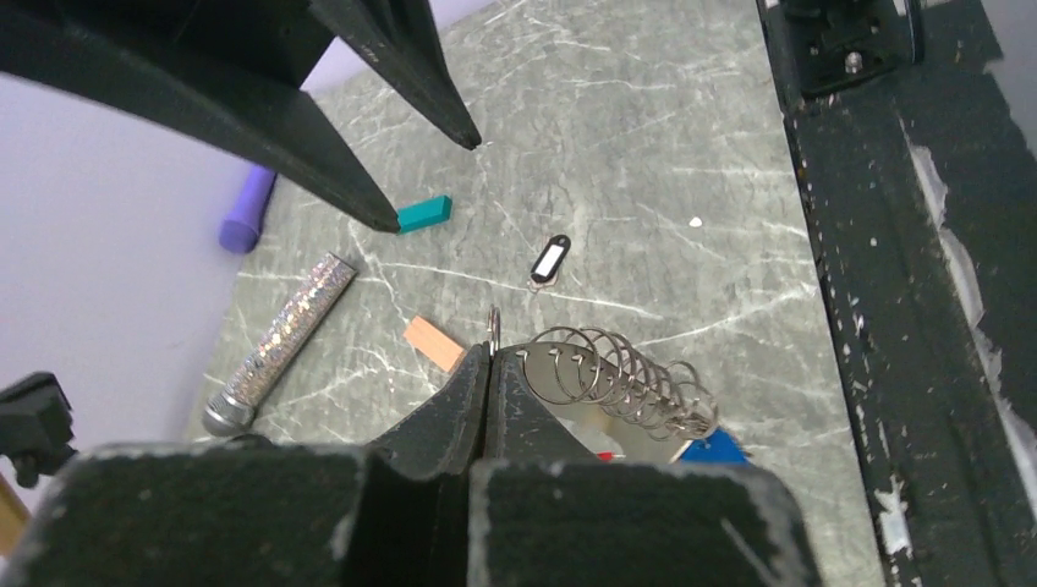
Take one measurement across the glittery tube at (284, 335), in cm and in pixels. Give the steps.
Real size ≈ 23.0 cm
Endpoints: (215, 435), (338, 258)
Size in pixels = √((338 - 215)² + (435 - 258)²) = 216 px
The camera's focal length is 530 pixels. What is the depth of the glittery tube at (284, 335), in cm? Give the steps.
Depth = focal length × real size / size in pixels = 530 × 23.0 / 216 = 56.4 cm
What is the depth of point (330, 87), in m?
0.89
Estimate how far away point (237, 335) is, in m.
0.68
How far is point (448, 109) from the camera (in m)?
0.16
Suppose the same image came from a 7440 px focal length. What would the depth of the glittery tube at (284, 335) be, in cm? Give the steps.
Depth = focal length × real size / size in pixels = 7440 × 23.0 / 216 = 792.2 cm
